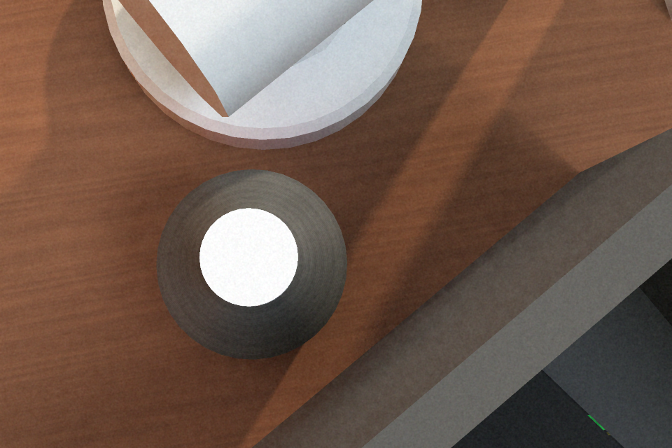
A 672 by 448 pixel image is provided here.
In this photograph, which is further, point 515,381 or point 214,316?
point 214,316

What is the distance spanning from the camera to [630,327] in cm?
48.0

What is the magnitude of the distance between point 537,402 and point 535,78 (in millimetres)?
147

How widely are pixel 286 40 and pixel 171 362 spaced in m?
0.183

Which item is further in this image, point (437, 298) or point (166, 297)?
point (437, 298)

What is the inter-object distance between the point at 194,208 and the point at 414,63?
0.511 ft

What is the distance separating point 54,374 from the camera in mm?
469

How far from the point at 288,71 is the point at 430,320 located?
0.406 feet

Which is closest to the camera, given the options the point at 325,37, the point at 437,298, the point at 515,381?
the point at 515,381

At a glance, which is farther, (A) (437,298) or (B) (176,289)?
(A) (437,298)

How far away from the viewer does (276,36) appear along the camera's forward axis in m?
0.336

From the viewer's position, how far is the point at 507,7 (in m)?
0.492

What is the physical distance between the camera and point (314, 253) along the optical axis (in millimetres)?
366

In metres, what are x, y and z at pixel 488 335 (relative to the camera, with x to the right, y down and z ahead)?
(0.036, 0.027, 0.264)

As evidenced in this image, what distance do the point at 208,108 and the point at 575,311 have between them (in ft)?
0.738

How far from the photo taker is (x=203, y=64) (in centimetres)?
32.7

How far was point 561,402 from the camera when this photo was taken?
0.426 m

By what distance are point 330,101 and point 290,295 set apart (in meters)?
0.116

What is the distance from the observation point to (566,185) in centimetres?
47.6

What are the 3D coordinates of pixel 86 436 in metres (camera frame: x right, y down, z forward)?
(-0.105, 0.090, 0.467)

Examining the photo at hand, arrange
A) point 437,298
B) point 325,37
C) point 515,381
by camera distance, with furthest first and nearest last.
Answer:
point 437,298, point 325,37, point 515,381

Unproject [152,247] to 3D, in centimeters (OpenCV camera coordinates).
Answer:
(-7.9, 1.0, 47.5)

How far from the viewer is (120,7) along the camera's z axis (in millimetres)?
448
